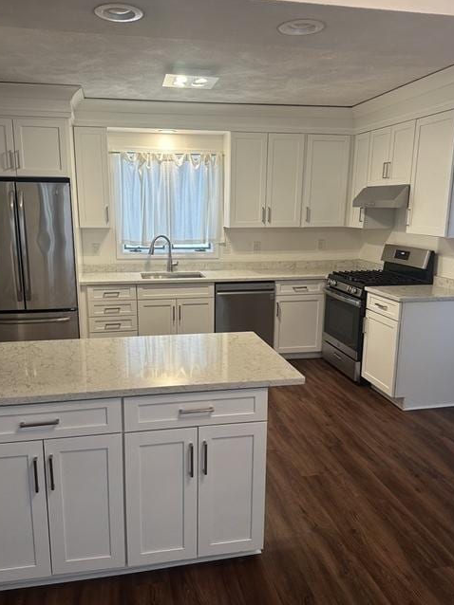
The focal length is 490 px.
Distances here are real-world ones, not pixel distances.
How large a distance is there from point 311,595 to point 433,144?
3327 mm

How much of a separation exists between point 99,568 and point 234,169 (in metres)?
3.87

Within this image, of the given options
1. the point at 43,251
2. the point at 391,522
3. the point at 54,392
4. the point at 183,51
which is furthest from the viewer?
the point at 43,251

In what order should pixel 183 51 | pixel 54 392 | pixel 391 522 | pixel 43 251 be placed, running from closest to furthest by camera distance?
1. pixel 54 392
2. pixel 391 522
3. pixel 183 51
4. pixel 43 251

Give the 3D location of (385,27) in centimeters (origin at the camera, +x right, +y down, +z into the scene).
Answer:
(63, -111, 202)

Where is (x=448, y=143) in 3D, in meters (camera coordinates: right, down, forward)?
(1.65, -1.18, 3.72)

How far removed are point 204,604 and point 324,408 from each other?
7.34 feet

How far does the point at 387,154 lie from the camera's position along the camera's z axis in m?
4.52

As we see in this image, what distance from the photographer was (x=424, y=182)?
4010 mm

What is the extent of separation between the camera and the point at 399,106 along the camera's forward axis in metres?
4.33

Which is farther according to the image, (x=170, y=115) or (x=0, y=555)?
(x=170, y=115)

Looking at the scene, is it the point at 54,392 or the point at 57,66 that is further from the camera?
the point at 57,66

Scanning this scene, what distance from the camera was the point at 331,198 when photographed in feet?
17.1

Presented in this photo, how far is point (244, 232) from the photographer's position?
540cm

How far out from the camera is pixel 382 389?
407cm

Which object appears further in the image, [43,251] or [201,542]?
[43,251]

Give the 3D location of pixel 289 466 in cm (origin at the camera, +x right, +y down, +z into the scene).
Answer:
(39, 103, 305)

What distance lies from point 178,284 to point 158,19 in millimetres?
2903

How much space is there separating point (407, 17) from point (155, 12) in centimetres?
96

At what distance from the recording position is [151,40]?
2.92m

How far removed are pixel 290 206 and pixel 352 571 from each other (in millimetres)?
3699

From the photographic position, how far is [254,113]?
4905mm

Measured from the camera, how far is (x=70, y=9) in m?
1.82
